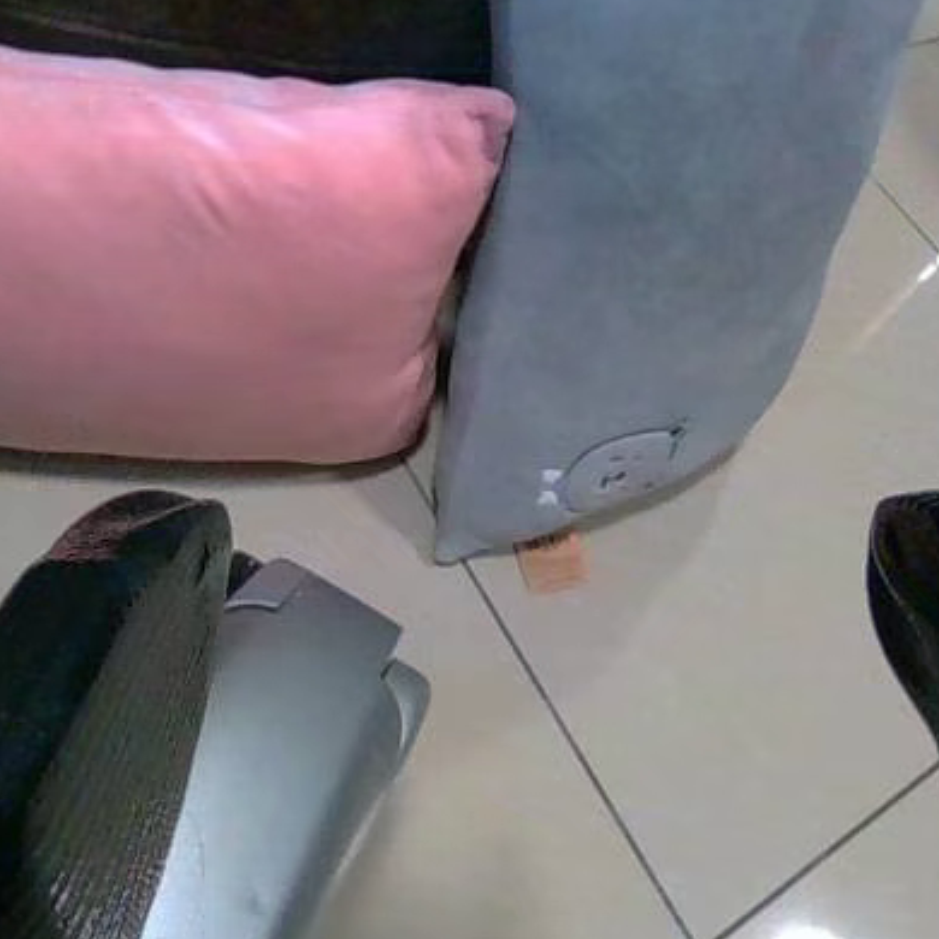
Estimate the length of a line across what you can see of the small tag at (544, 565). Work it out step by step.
Actual size ≈ 4.6 cm
Edges: (520, 572), (586, 555)
Size in the image = sqrt((586 - 520)^2 + (572 - 555)^2) = 68 px
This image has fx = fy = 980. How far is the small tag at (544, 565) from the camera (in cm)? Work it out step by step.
Depth = focal length * actual size / size in the image = 980 * 4.6 / 68 = 66.3 cm
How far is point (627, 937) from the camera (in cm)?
54.0
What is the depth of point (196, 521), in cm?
9.2
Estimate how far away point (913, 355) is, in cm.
81.6
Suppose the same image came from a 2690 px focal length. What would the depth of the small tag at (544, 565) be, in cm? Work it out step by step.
Depth = focal length * actual size / size in the image = 2690 * 4.6 / 68 = 182.0 cm
